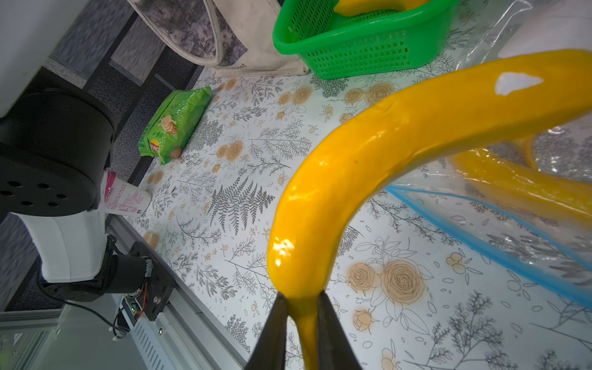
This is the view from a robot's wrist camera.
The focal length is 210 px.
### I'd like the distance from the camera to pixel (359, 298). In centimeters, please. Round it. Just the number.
22

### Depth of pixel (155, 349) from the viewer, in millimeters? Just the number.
346

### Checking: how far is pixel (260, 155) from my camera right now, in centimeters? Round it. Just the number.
38

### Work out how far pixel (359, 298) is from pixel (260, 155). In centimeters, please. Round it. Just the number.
27

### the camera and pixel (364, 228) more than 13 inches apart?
no

